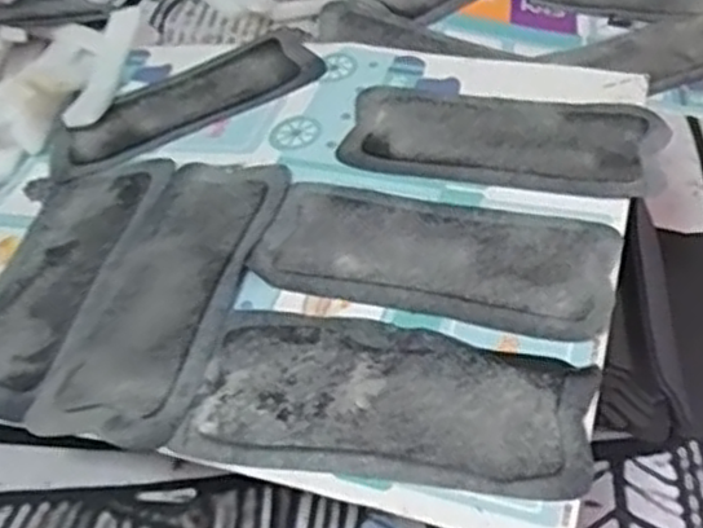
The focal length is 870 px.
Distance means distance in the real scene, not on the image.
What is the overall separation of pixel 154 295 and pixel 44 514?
0.474ft

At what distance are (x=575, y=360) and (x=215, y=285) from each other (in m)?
0.229

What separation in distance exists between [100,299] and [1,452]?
0.111 meters

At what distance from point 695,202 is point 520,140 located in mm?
199

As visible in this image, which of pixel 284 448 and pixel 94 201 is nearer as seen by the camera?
pixel 284 448

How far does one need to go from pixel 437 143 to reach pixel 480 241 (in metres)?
0.107

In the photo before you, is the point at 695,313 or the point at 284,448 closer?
the point at 284,448

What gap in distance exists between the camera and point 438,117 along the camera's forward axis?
0.650 meters

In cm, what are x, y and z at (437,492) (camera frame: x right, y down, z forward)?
(4.5, 11.7, 45.3)

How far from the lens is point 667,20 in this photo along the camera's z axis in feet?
3.051

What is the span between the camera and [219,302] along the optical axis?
0.550 m

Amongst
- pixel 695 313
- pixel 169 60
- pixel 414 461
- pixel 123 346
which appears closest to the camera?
pixel 414 461

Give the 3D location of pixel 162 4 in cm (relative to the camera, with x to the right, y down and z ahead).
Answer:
(-20.8, -28.6, 95.3)

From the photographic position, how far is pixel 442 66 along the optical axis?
708mm

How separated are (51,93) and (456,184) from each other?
0.384 meters

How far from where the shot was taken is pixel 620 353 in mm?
528

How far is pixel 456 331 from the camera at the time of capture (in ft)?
1.683

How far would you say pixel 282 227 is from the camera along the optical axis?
588 mm

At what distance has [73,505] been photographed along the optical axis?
1.752 ft

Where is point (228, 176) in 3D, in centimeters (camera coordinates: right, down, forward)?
(-9.1, -6.5, 64.3)

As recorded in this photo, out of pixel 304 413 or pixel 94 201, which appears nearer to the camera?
pixel 304 413

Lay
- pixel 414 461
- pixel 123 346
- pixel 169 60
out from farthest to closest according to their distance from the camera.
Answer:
pixel 169 60
pixel 123 346
pixel 414 461

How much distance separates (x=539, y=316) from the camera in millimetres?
513
